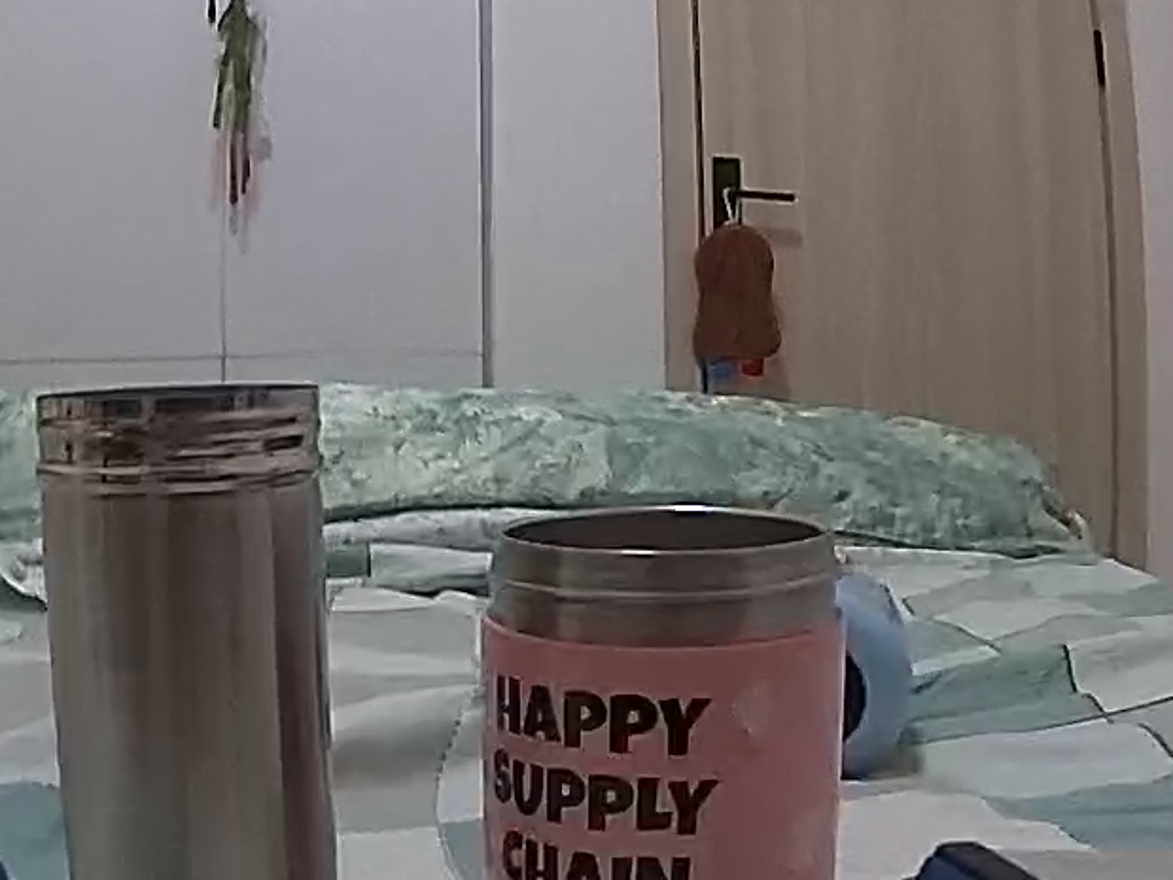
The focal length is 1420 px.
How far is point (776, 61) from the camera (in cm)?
236.2
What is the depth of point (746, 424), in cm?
124.0
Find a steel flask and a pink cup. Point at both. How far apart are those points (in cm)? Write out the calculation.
Steel flask: at (199, 723), depth ≈ 27.9 cm
Pink cup: at (663, 790), depth ≈ 28.0 cm
Offset across the image ≈ 9.4 cm
Depth offset = 28.0 - 27.9 = 0.1 cm
Total distance = sqrt(offset across the image^2 + depth offset^2) = sqrt(9.4^2 + 0.1^2) = 9.4 cm
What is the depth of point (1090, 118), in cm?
241.1
